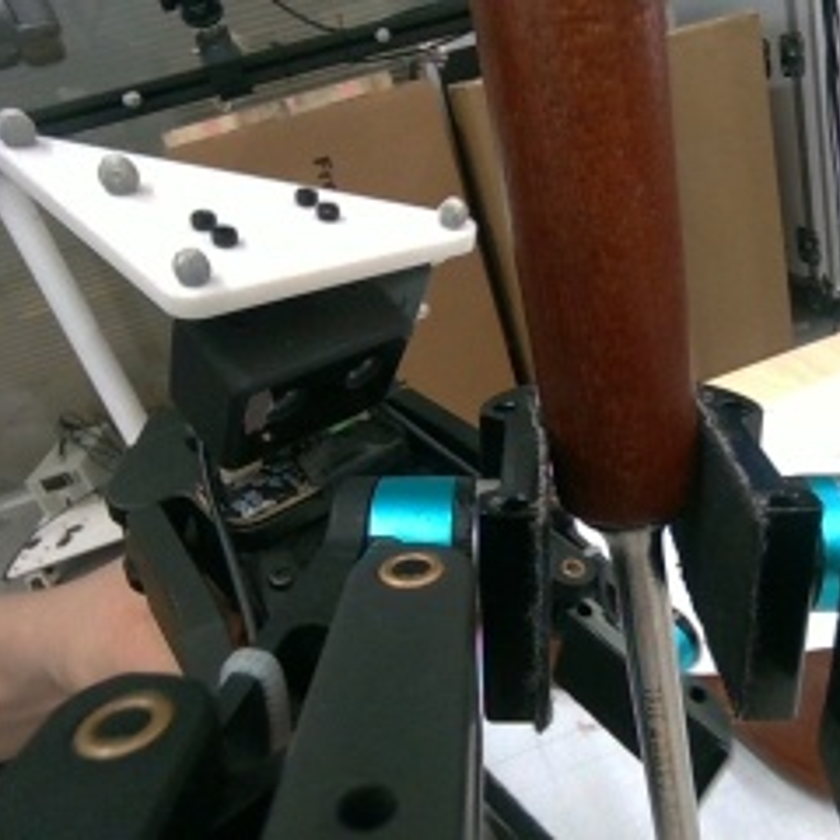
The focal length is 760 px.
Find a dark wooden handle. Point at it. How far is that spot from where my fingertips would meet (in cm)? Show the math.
Where the fingertips would meet: pixel (596, 476), depth ≈ 11.2 cm
Dark wooden handle: pixel (575, 61), depth ≈ 7.8 cm
Forward = object depth - fingertip depth = 7.8 - 11.2 = -3.4 cm
Right of the fingertips ≈ -0.5 cm
Down from the fingertips ≈ -4.5 cm
Total distance = sqrt(forward^2 + right^2 + down^2) = sqrt((-3.4)^2 + (-0.5)^2 + (-4.5)^2) = 5.7 cm
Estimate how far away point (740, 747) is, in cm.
33.0
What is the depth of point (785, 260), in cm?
229.3
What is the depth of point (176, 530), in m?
0.167
